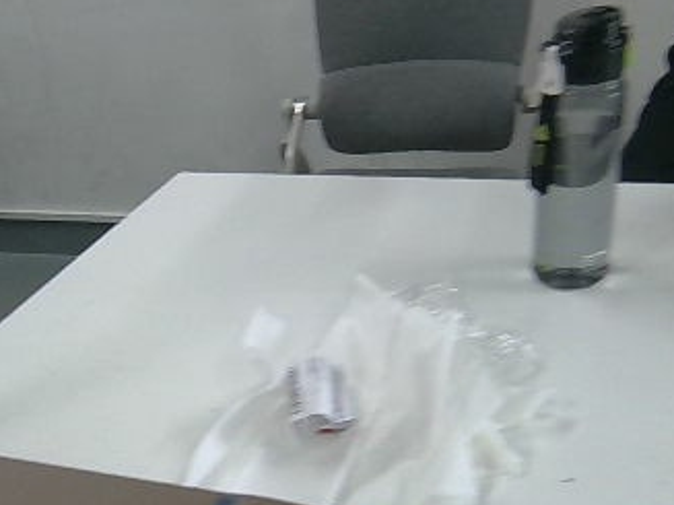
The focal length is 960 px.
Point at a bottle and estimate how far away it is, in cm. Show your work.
Location: (578, 135)
Opposite edges: (567, 288), (585, 8)
Apparent span = √((585 - 567)² + (288 - 8)²) = 281 px
Actual span ≈ 23.9 cm
Distance from the camera = focal length × actual span / apparent span = 960 × 23.9 / 281 = 81.7 cm
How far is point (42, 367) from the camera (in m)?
0.858
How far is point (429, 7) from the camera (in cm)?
187.9
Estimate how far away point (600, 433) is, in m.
0.689
